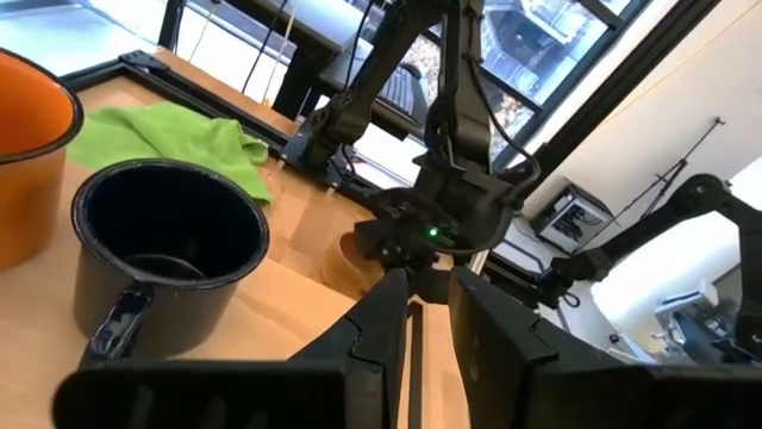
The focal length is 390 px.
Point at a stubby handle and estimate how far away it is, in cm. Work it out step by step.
Pixel: (112, 340)
Opposite edges: (105, 319), (133, 339)
Size in the image = √((133 - 105)² + (339 - 319)²) = 34 px
Physical size ≈ 1.6 cm
Distance = focal length × physical size / size in the image = 390 × 1.6 / 34 = 18.4 cm
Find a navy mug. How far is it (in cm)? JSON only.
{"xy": [173, 232], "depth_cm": 28.2}
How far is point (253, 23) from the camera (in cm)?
103.5
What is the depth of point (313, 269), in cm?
58.4
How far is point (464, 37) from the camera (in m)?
0.48
